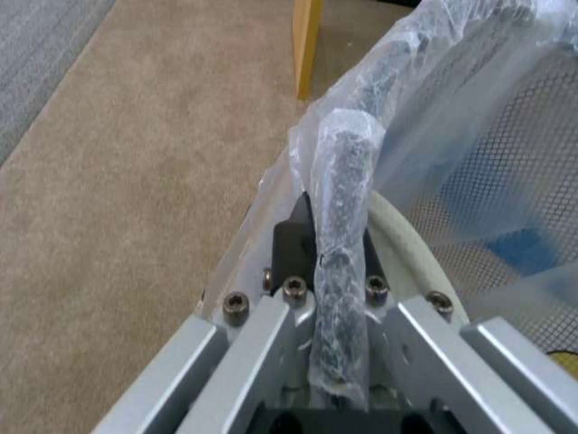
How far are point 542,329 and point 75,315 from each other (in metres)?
0.52

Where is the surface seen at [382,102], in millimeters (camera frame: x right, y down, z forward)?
(36, -32, 110)

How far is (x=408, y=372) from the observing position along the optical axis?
7.8 cm

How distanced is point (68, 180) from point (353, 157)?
60.2 centimetres

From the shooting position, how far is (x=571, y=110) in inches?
6.03

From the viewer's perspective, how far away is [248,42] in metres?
0.89

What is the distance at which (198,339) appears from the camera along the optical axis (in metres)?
0.08

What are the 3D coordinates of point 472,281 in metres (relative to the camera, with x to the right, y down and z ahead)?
(0.143, 0.037, 0.225)

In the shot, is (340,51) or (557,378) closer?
(557,378)

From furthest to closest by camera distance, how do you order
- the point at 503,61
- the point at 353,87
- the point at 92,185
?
the point at 92,185 > the point at 503,61 > the point at 353,87

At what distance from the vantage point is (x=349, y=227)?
9.2cm

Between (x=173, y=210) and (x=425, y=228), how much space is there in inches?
17.14

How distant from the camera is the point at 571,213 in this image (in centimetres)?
17.6

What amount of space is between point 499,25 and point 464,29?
0.068ft

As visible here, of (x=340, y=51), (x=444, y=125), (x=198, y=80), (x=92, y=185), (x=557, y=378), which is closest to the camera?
(x=557, y=378)

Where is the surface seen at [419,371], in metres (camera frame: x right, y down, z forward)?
(0.034, 0.030, 0.074)

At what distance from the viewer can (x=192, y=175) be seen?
1.883 feet

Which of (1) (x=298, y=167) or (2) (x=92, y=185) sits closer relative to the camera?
(1) (x=298, y=167)

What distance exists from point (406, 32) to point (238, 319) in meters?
0.10

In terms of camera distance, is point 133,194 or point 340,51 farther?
point 340,51

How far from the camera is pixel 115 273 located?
44.8cm

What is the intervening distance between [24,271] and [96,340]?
0.15 metres

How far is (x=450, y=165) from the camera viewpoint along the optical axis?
0.19 metres
